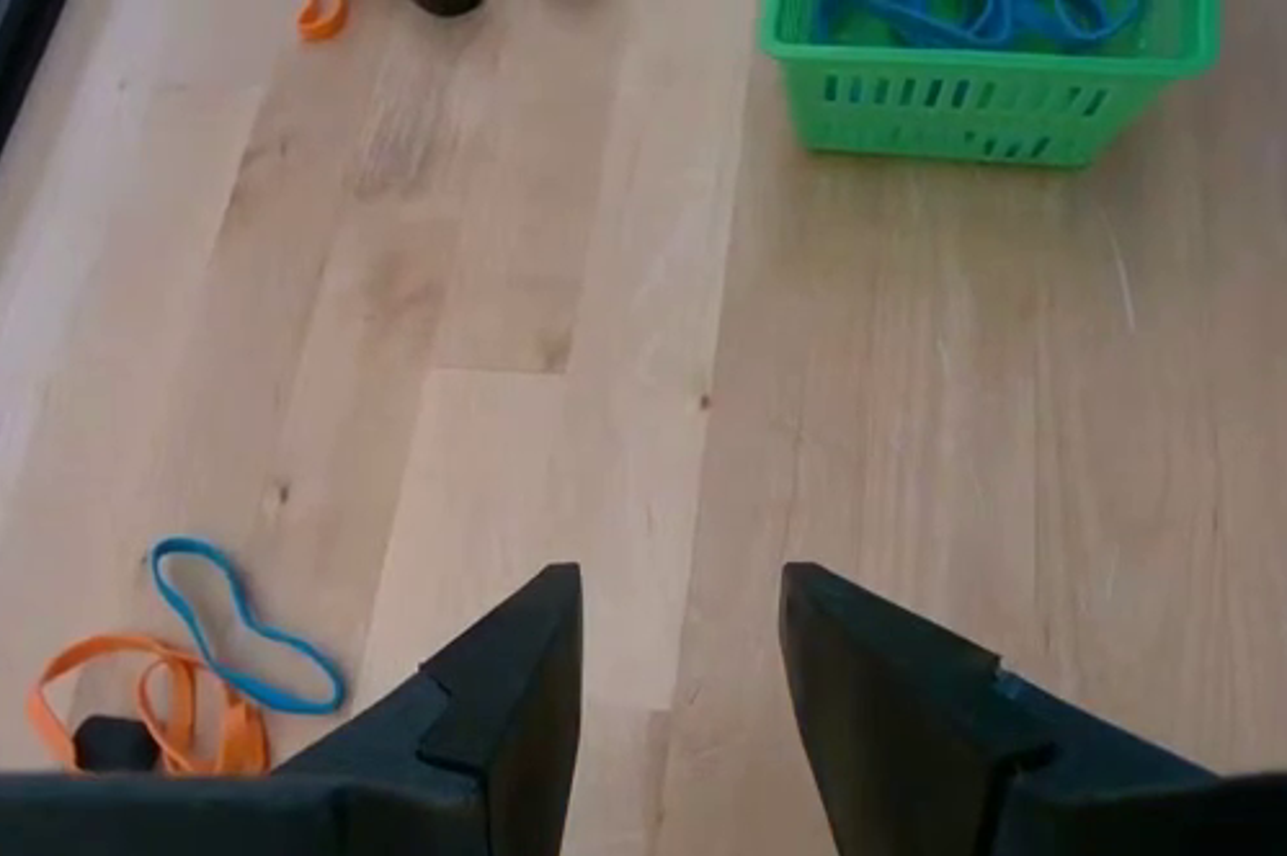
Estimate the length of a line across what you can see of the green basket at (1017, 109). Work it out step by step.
Physical size ≈ 9.7 cm
Opposite edges: (785, 82), (1172, 82)
Apparent size = 1172 - 785 = 387 px
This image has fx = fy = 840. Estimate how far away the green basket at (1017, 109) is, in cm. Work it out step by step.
Distance = focal length × physical size / apparent size = 840 × 9.7 / 387 = 21.1 cm
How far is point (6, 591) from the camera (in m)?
0.279
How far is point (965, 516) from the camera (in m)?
0.235
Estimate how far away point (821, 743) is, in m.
0.093
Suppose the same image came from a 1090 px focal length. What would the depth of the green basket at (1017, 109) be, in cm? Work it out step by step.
Distance = focal length × physical size / apparent size = 1090 × 9.7 / 387 = 27.3 cm
